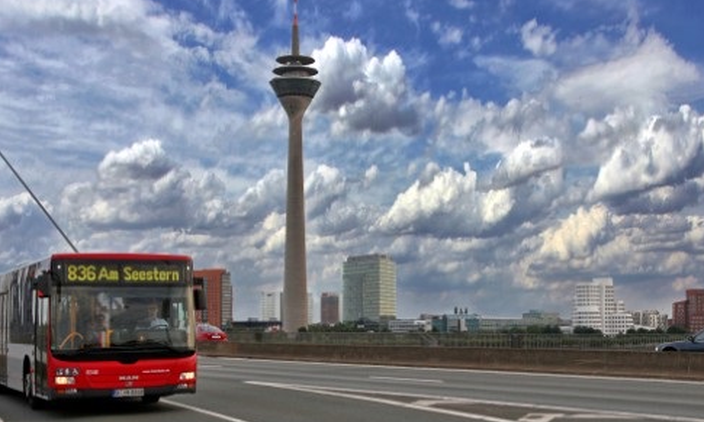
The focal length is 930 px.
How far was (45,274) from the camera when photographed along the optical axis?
50.6 feet

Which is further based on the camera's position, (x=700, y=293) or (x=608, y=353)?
(x=700, y=293)

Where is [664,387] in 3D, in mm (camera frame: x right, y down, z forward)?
(6962, 3950, 20645)

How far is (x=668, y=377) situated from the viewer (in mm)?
23851

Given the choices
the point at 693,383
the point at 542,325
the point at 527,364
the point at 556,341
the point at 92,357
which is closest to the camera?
the point at 92,357

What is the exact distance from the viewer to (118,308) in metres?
15.7

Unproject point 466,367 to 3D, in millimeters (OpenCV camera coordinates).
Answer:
(3715, 5079, 30113)

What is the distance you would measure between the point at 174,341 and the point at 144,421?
154 cm

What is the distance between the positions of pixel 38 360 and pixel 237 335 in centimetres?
3382

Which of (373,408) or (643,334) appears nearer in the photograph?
(373,408)

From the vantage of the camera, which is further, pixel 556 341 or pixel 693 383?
pixel 556 341

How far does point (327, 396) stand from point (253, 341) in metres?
28.3

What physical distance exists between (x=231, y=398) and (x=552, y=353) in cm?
1227

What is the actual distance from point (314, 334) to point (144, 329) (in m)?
31.0

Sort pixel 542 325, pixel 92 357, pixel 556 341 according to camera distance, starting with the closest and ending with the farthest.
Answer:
pixel 92 357, pixel 556 341, pixel 542 325

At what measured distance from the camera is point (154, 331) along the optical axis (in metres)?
15.8

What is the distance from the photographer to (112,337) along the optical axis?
15.5 m

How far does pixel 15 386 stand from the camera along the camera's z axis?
18.5 m

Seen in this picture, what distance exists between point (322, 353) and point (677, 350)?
15.8 metres

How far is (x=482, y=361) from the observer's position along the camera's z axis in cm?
2990

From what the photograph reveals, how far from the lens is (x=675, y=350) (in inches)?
1000

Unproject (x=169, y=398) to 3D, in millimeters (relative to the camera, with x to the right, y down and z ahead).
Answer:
(-3691, 3781, 18870)

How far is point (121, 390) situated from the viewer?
1526 centimetres
